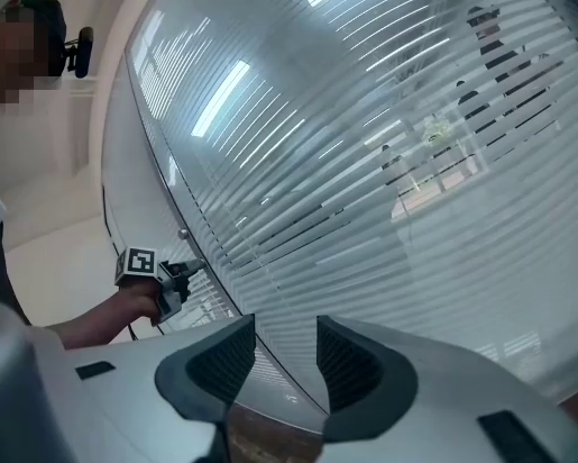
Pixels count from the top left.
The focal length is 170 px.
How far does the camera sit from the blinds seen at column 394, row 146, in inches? 6.9 inches
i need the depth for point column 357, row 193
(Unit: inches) 8.4 inches
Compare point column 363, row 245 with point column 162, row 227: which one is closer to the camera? point column 363, row 245
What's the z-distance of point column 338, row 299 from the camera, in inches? 10.7 inches
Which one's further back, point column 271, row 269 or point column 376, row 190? point column 271, row 269
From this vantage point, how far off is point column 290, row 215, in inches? 10.5 inches
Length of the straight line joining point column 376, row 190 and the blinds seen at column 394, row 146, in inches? 2.3 inches
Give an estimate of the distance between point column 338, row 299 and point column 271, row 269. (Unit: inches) 5.4 inches
